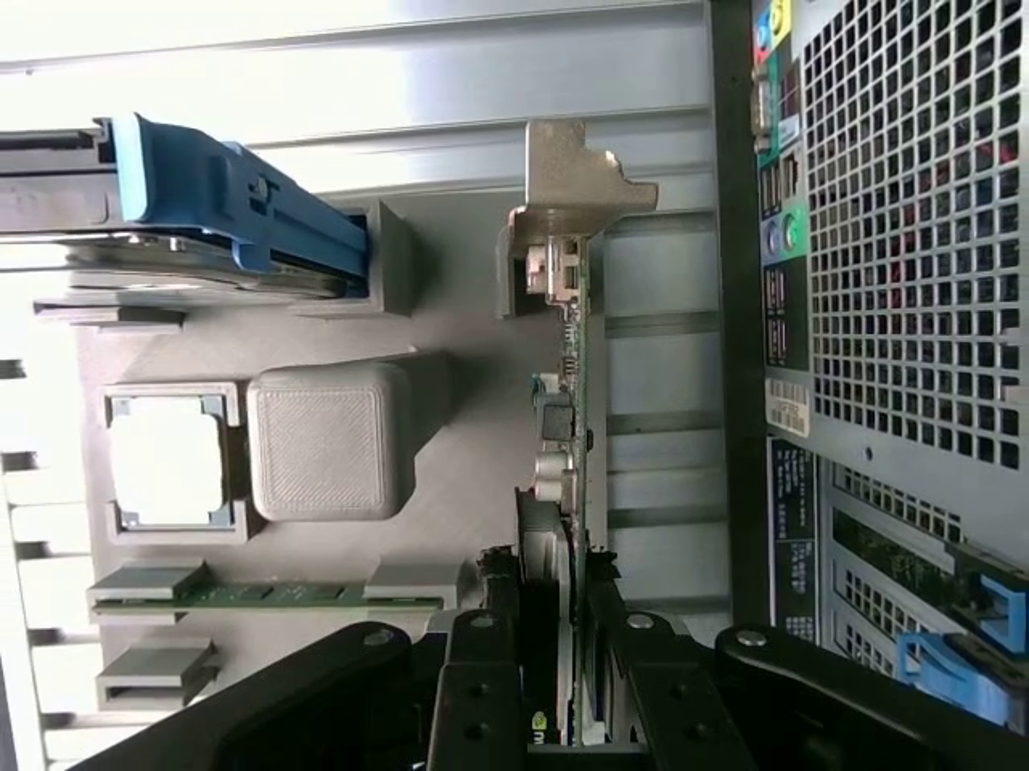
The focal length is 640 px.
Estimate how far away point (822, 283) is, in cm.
18.8
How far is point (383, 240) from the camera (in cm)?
21.5
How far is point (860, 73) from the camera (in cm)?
15.9
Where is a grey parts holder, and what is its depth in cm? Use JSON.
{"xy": [338, 429], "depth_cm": 11.6}
